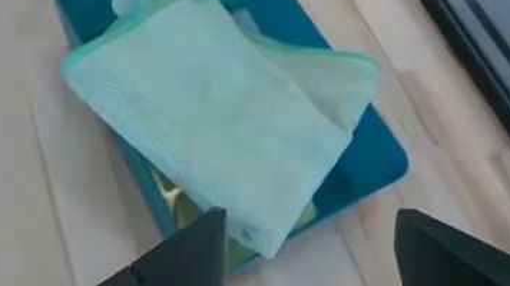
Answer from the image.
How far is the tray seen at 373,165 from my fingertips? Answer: about 0.281 m
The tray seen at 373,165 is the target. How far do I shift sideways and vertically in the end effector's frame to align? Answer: right: 0.072 m / down: 0.093 m
